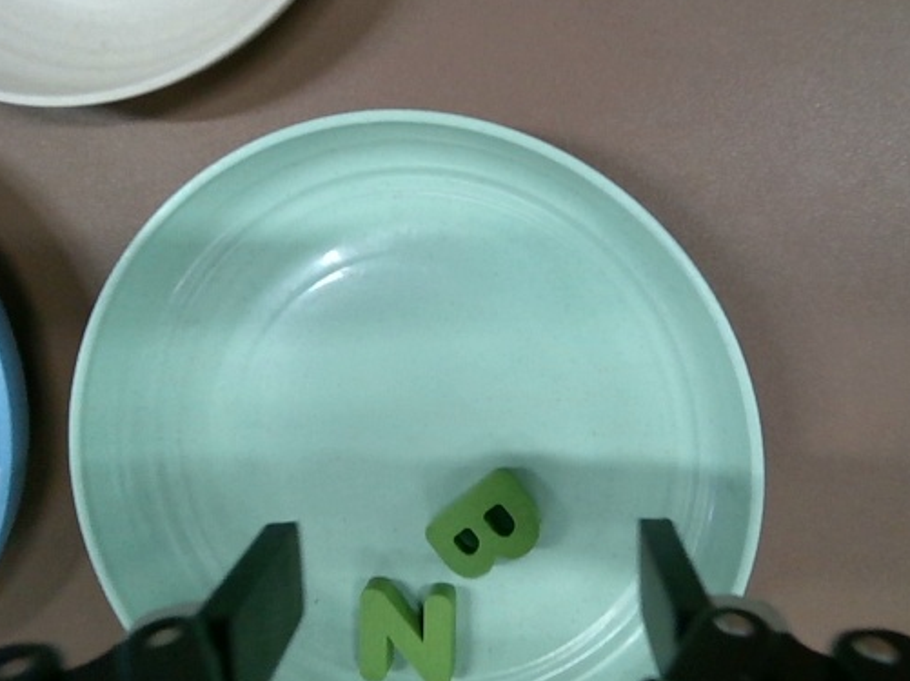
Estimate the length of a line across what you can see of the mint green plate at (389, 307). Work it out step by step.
True span ≈ 19.2 cm
Edges: (73, 414), (756, 414)
Apparent span = 756 - 73 = 683 px
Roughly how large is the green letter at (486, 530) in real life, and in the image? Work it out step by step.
True span ≈ 3.4 cm
Edges: (446, 562), (530, 495)
Apparent span = sqrt((530 - 446)^2 + (562 - 495)^2) = 107 px
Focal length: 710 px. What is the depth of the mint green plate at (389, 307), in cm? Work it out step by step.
Depth = focal length * true span / apparent span = 710 * 19.2 / 683 = 20.0 cm
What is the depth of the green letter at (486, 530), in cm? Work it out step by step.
Depth = focal length * true span / apparent span = 710 * 3.4 / 107 = 22.6 cm
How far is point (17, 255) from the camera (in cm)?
23.5
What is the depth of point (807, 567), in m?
0.212
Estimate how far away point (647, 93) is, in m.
0.205
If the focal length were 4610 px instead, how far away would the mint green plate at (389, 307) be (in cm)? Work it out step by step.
Depth = focal length * true span / apparent span = 4610 * 19.2 / 683 = 129.6 cm
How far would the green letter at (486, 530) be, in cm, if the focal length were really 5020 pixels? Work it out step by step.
Depth = focal length * true span / apparent span = 5020 * 3.4 / 107 = 159.5 cm
